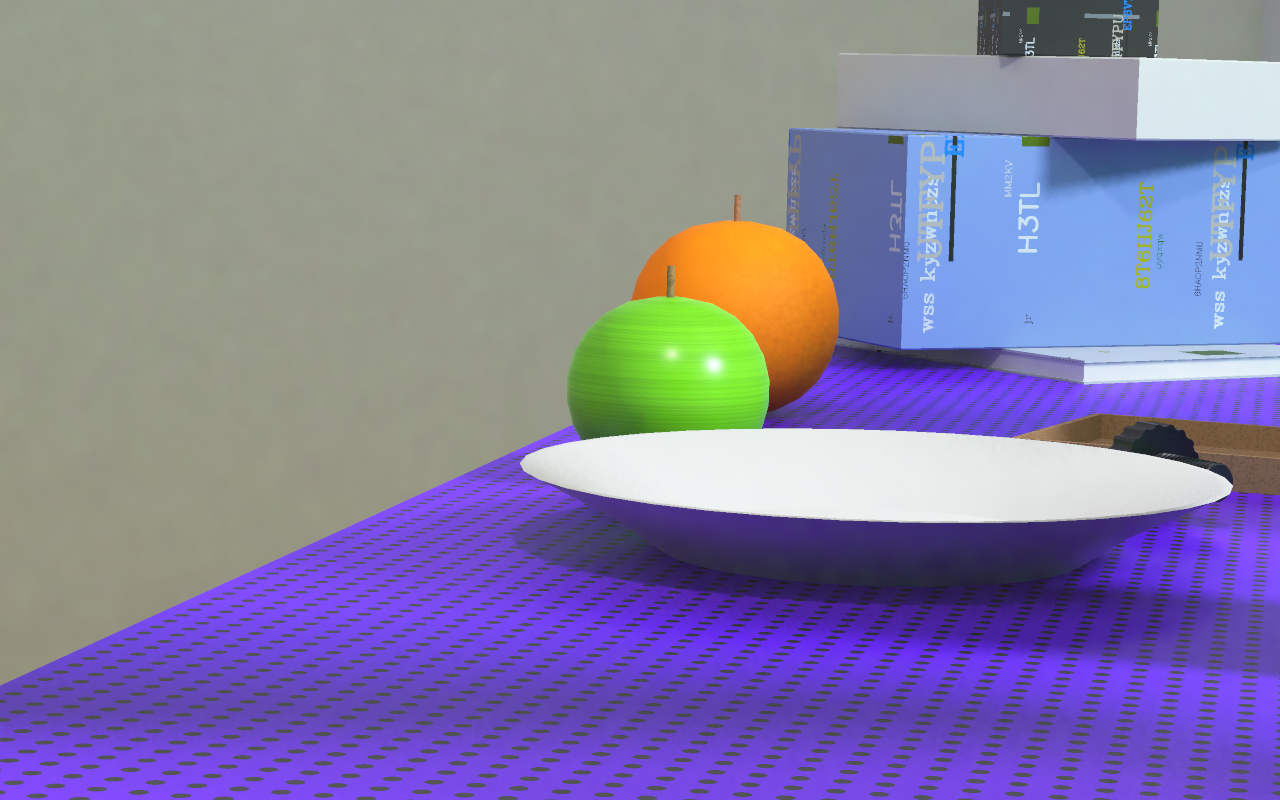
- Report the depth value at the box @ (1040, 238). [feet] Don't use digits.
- Five feet
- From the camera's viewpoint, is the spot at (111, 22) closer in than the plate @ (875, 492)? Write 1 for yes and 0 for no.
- 0
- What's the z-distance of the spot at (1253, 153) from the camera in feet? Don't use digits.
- Five feet
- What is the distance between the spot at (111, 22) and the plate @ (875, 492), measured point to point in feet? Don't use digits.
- Eleven feet
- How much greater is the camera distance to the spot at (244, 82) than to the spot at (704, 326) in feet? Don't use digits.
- Eleven feet
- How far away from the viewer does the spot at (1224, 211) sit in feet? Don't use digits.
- Five feet
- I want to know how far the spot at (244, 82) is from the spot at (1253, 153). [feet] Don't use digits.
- Ten feet
